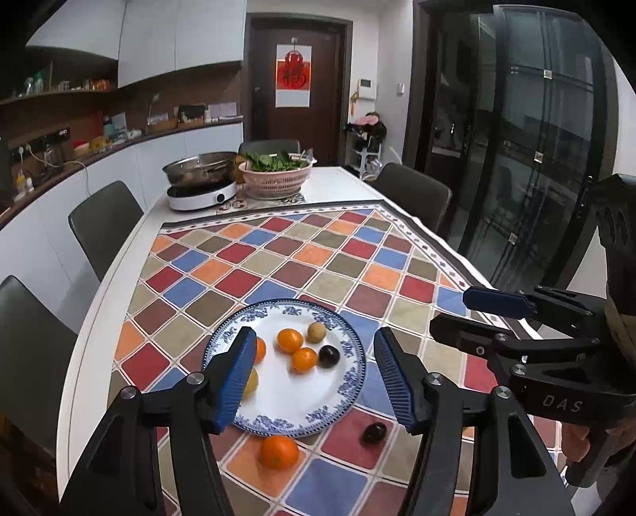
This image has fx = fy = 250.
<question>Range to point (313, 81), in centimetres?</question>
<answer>Estimated at 182.0 cm.</answer>
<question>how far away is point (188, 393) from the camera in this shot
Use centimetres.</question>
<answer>7.0 cm.</answer>
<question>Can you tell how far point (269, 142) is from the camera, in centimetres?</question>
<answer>It's roughly 125.0 cm from the lens.</answer>
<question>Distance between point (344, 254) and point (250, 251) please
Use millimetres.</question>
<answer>It's about 207 mm.</answer>
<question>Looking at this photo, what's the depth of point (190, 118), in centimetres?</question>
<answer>149.6 cm from the camera.</answer>
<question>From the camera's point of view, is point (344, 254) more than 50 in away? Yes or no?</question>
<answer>no</answer>
